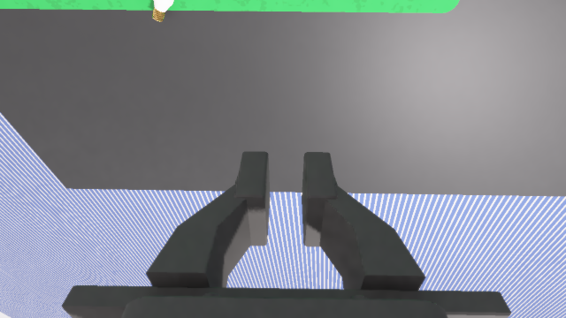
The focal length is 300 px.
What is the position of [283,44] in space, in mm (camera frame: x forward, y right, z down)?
(343, 1, -130)

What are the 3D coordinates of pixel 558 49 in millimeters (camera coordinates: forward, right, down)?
(317, 290, -116)

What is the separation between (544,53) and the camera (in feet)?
1.056

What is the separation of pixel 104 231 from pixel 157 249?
1.454 ft

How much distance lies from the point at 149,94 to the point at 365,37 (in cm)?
28.6

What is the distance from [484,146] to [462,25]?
0.596 ft

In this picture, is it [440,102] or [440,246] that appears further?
[440,246]

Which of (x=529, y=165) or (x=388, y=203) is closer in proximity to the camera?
(x=529, y=165)

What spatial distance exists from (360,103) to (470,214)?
188.0 cm

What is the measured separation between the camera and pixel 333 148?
0.442 m

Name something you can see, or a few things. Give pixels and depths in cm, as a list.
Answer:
- bulb (161, 9): 31.3 cm

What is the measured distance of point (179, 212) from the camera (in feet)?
7.151

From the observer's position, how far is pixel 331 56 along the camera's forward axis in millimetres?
347

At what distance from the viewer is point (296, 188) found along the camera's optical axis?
510 mm

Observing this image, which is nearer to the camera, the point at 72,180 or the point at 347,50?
the point at 347,50

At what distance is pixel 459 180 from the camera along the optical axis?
1.511 ft

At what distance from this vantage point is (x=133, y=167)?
20.27 inches

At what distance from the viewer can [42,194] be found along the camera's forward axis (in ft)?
7.217
